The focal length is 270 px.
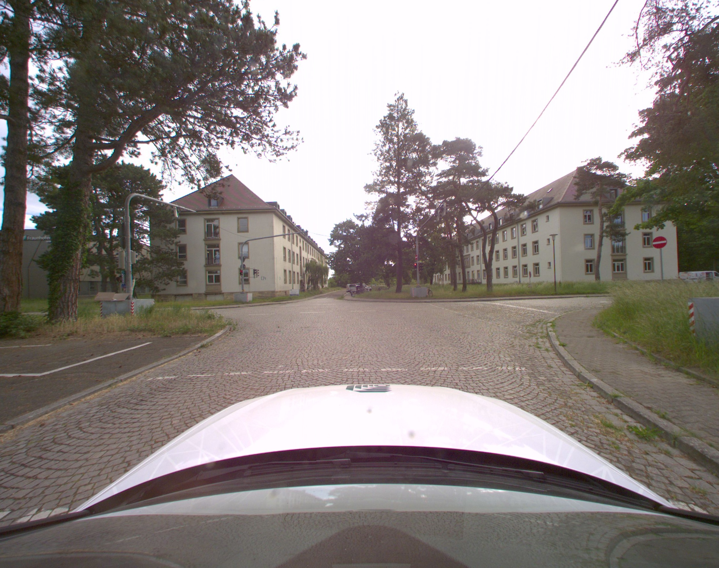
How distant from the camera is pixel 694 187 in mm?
6767

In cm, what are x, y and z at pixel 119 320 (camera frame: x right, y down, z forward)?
(-982, 151, 1081)

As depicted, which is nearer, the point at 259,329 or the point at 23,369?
the point at 23,369

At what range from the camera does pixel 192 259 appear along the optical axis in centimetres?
3631

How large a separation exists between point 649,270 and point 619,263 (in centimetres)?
444

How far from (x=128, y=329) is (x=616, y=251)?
5248 cm

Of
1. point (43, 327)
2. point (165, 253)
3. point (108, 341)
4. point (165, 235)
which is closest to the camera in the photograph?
point (108, 341)

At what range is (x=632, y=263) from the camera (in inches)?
1491

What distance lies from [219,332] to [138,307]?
21.1ft

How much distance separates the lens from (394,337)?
7.71 meters

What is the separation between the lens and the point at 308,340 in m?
7.45

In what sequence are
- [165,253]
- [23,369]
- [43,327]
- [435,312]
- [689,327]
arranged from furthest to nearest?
[165,253], [435,312], [43,327], [23,369], [689,327]

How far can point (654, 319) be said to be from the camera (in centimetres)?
487

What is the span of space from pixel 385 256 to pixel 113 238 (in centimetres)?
2814

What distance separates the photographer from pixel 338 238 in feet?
149

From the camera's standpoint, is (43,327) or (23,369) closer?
(23,369)

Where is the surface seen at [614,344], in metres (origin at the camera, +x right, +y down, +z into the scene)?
(5.52, 1.36, 5.95)

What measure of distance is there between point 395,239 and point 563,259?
25135 millimetres

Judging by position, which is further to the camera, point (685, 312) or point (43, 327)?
point (43, 327)

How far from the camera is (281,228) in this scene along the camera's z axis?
4066 cm

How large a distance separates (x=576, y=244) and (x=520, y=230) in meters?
10.4

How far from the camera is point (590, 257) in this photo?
3775 cm

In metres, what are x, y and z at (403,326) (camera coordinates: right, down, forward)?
(1.41, 1.56, 9.72)
